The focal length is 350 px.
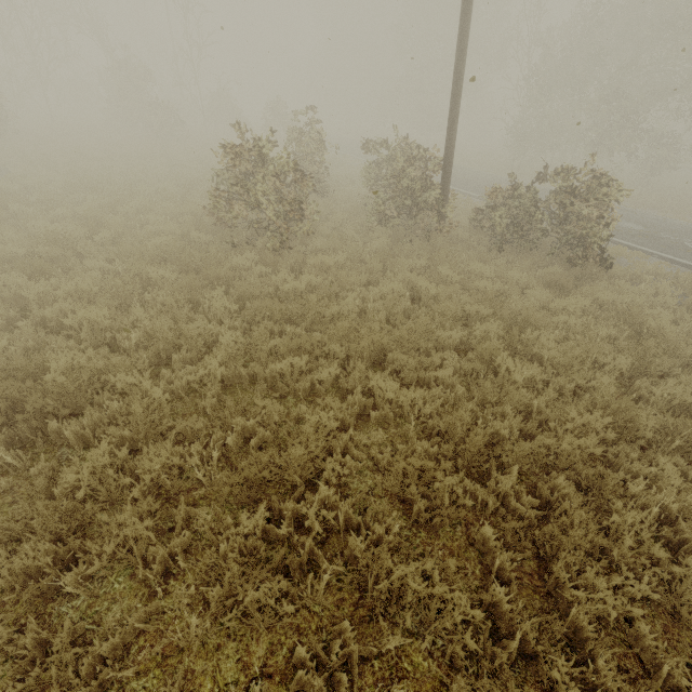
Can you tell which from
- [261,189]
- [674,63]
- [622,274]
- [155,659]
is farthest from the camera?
[674,63]

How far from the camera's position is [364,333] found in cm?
594

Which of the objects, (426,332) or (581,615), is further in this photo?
(426,332)

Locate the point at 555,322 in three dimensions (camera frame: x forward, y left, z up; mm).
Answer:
(7035, -4254, 473)

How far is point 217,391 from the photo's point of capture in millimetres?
5004

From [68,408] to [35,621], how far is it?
2366 millimetres

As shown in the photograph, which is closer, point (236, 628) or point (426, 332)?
point (236, 628)

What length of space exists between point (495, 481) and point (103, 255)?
30.9 feet

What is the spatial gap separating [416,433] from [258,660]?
2990 mm

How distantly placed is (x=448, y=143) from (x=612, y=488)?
8.85 meters

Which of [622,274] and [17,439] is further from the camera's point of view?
[622,274]

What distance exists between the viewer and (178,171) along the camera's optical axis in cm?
1488

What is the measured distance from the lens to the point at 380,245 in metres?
9.69

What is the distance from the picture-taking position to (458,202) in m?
15.4

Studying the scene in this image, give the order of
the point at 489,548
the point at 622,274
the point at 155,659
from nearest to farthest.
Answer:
the point at 155,659, the point at 489,548, the point at 622,274

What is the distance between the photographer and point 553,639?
3.06m

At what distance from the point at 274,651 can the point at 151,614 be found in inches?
43.3

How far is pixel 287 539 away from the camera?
3572 mm

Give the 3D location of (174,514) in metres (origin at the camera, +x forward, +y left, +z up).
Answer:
(3.57, 1.77, -1.73)

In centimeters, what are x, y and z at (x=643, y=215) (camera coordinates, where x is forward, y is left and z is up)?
(1620, -1395, 610)

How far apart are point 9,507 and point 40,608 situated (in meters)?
1.24

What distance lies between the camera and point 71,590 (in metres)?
2.85

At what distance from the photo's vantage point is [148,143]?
21.9 m
